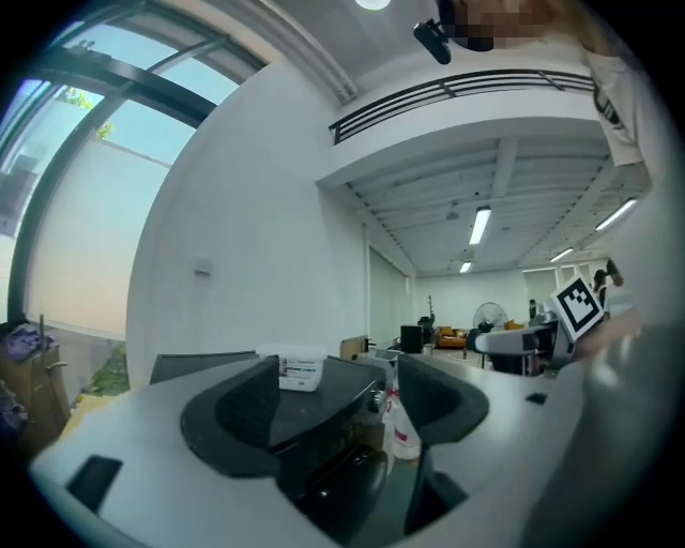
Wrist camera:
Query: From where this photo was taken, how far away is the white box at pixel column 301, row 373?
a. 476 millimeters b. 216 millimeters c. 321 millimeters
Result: c
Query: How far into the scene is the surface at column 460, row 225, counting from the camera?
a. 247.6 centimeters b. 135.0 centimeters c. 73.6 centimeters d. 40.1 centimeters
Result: a
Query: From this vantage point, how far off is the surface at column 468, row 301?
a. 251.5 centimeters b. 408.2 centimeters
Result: b
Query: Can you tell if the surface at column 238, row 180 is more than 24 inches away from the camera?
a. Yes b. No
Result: a
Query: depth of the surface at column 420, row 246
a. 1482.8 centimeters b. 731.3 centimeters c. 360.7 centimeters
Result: c
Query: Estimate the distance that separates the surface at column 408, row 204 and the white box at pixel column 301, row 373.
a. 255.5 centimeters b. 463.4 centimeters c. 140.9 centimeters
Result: a
